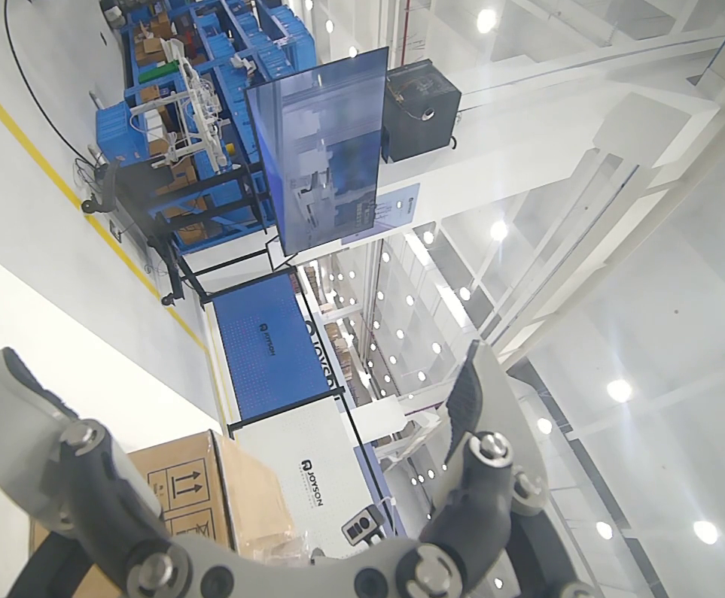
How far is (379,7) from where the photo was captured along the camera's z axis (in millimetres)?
4576

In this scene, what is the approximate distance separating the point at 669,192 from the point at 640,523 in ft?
13.352

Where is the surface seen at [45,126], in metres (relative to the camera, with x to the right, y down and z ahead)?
(-1.659, -0.937, 1.665)

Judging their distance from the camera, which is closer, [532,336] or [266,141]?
[266,141]

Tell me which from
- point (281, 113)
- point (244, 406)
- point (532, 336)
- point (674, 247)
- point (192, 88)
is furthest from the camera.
point (532, 336)

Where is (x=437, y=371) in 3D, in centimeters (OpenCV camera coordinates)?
(128.3, 125.9, 647.9)

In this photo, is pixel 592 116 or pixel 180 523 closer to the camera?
pixel 180 523

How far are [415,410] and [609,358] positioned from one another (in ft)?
8.985

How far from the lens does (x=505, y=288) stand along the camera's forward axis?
567.0 centimetres

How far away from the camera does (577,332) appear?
18.107 feet

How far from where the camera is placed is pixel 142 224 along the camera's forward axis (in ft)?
7.632

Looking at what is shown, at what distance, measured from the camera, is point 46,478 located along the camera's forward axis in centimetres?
6.0

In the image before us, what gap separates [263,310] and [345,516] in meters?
2.170

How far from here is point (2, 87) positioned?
1.359 m

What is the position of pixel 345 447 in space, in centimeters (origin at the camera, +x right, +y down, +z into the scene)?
(-13.8, 127.7, 303.7)

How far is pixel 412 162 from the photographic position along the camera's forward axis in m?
3.631

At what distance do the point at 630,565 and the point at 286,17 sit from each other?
7.870 metres

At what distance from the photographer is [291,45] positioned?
373.5 centimetres

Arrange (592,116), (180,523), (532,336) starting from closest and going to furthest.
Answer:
1. (180,523)
2. (592,116)
3. (532,336)

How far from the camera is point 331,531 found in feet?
8.823

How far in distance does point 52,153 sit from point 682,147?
212.36 inches

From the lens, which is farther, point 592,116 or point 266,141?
point 592,116

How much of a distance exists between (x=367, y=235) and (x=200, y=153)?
1.862 metres
